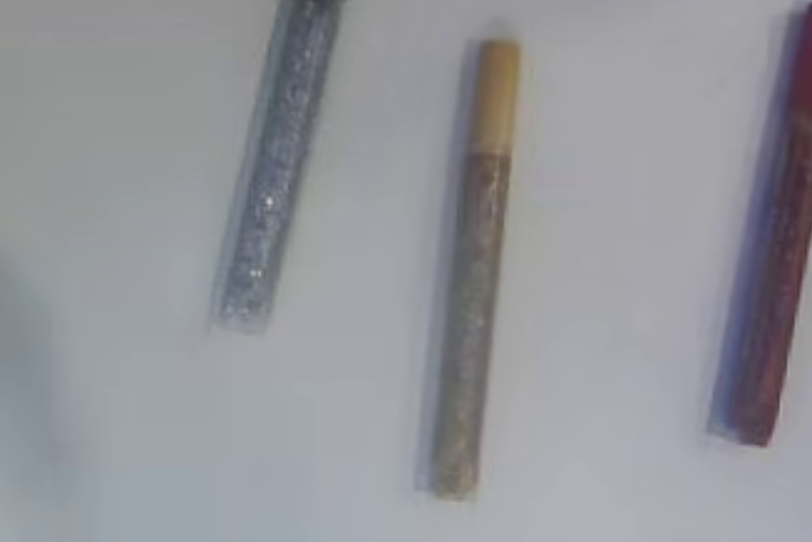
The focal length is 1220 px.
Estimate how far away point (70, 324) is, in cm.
34.0
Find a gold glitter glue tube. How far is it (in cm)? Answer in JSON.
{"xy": [482, 202], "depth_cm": 34.4}
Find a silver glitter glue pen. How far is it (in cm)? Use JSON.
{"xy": [311, 3], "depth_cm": 33.8}
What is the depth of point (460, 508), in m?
0.354
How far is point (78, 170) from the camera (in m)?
0.340
